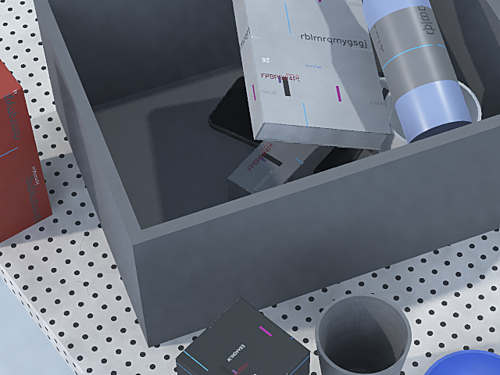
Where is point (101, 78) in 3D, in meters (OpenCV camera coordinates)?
(-0.150, -0.110, 1.387)

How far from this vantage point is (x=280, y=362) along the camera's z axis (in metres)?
1.025

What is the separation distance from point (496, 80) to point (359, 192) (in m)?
0.213

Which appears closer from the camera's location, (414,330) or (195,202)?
(414,330)

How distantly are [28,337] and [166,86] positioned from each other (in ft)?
2.554

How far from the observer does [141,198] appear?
4.415 ft

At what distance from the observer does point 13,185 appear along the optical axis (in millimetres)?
1271

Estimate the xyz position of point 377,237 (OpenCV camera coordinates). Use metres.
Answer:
(0.116, 0.046, 1.250)

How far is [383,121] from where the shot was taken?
125.5cm

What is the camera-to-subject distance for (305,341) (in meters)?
1.253

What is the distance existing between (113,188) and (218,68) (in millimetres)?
331

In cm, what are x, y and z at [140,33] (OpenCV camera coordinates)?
(-10.9, -15.3, 135.6)

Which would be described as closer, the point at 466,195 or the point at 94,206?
the point at 466,195

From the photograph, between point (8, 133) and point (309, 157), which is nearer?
point (8, 133)

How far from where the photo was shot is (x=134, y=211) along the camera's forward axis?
133.7 cm

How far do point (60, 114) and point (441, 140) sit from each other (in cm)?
41.5

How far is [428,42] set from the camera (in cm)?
121.3

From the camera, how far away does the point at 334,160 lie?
1.359 meters

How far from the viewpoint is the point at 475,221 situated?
129.4 cm

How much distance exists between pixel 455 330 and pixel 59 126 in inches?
17.88

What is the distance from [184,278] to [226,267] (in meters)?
0.039
